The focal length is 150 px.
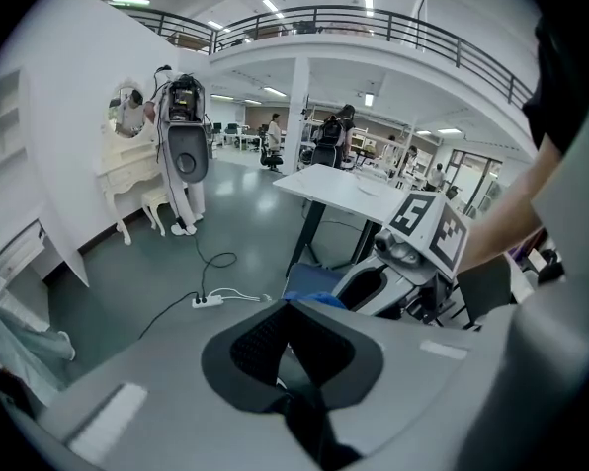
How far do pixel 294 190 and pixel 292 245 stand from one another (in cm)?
93.3

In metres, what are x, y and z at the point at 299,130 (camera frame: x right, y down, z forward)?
(0.117, -2.071, 2.573)

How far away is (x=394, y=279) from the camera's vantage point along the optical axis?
0.149 meters

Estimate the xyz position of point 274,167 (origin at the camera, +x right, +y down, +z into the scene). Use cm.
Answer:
(-53.3, -180.9, 370.8)

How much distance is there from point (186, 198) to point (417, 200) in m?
1.635

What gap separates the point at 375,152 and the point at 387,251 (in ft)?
10.182

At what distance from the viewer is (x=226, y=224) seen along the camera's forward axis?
5.232 ft

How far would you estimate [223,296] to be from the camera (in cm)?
95.8

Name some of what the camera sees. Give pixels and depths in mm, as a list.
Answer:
- power strip (208, 299): 880 mm

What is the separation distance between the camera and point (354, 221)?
2.002m

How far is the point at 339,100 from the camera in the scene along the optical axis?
357.6 centimetres

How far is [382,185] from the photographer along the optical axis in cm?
95.8

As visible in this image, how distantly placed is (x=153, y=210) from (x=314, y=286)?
5.093ft

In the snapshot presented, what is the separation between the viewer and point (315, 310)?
0.088m

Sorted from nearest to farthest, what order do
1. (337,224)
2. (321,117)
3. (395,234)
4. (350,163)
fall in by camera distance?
(395,234) < (337,224) < (350,163) < (321,117)

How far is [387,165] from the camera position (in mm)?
2401

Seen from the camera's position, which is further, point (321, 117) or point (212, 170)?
point (321, 117)

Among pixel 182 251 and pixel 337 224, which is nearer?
pixel 182 251
